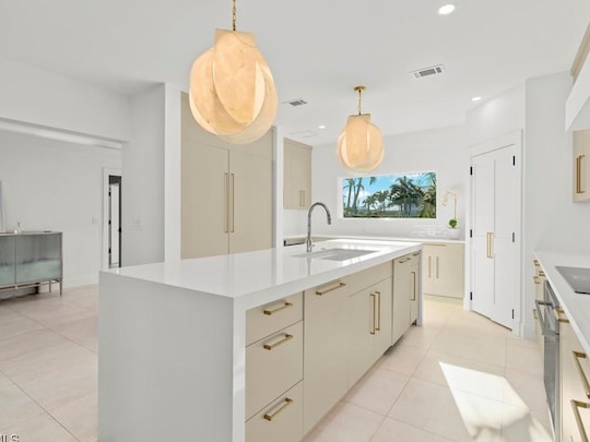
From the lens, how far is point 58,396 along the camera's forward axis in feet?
6.96

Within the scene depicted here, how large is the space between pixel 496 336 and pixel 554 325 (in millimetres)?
2062

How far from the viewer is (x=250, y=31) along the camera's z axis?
2.47 meters

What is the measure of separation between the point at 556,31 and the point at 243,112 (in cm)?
249

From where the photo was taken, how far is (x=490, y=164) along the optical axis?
379cm

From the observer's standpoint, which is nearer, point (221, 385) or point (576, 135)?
point (221, 385)

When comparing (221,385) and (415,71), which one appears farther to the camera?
(415,71)

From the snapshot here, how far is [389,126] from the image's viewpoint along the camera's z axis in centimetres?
510

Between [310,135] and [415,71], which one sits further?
[310,135]

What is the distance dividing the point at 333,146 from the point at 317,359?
526 centimetres

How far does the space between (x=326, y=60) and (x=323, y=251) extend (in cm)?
172

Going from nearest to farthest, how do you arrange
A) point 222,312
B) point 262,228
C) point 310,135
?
1. point 222,312
2. point 262,228
3. point 310,135

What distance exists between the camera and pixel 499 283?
11.9 feet

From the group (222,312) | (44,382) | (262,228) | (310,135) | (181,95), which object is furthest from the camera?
(310,135)

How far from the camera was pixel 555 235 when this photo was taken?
3.10 metres

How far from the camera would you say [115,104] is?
3.64 meters

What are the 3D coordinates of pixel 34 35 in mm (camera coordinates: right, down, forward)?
(-2026, -1442, 2504)

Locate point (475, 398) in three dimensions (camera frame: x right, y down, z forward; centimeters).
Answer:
(117, 116, 213)

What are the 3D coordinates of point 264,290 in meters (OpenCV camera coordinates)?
(-0.12, 0.27, 1.28)

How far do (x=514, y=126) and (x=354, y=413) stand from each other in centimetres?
325

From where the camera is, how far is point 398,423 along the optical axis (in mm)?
1859

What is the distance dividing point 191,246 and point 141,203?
721 millimetres

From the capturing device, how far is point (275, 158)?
16.2 feet
